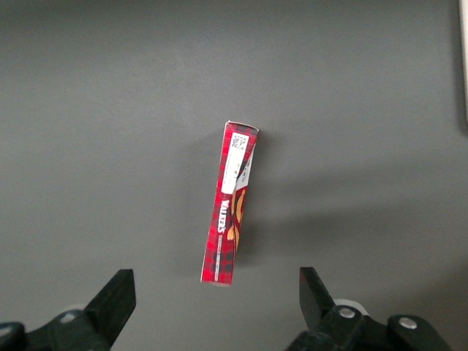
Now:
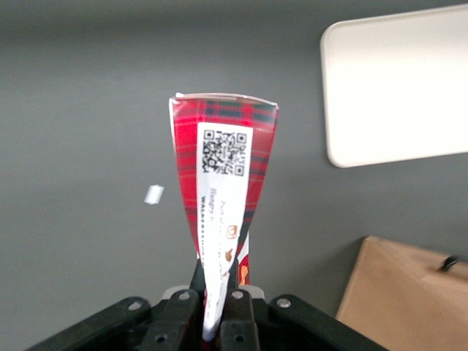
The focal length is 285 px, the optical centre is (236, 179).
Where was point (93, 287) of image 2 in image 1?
[158, 311]
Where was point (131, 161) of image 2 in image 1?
[202, 151]
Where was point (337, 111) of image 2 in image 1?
out of view
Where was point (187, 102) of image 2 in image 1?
moved
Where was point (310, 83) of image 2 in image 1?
[437, 29]
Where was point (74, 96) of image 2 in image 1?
[130, 74]
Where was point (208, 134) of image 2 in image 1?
moved
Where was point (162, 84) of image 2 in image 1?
[239, 48]
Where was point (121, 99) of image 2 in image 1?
[187, 73]
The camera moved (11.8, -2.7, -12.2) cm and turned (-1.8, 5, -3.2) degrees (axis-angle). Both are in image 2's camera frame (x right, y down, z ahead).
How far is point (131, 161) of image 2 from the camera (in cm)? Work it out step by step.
Match in image 1: (202, 151)
Lens distortion: small
Corrected for the turn = (202, 151) rotated by (1.8, -5, 3.2) degrees = (178, 139)
Disparity in x = 178 − 131 = 47 px
Pixels from centre = 178 − 236 = -58 px
Depth = (focal length × move right − pixels from centre × move ahead) / disparity = (285 × 11.8 − (-58) × (-12.2)) / 47 = (3363 − 707.6) / 47 = 2655.4 / 47 = 56.5 cm
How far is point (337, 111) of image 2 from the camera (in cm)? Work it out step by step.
Match in image 1: out of view, so can't triangulate
Depth ≈ 54.3 cm
